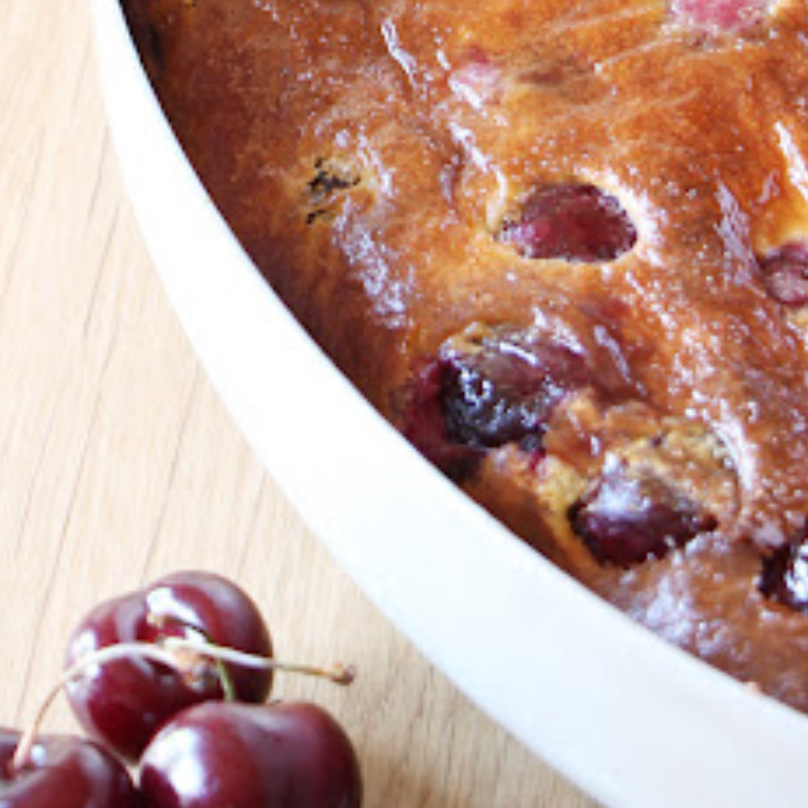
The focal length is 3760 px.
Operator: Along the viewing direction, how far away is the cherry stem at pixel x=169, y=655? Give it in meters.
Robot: Approximately 0.448m.
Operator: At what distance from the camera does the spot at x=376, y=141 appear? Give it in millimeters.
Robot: Approximately 477mm.
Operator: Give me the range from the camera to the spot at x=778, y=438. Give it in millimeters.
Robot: Approximately 447mm.
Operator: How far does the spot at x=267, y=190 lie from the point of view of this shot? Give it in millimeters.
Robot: Approximately 475mm.
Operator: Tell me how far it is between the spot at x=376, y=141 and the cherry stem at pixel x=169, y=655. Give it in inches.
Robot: Approximately 2.8in.
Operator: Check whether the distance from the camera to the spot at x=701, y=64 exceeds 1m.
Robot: No.
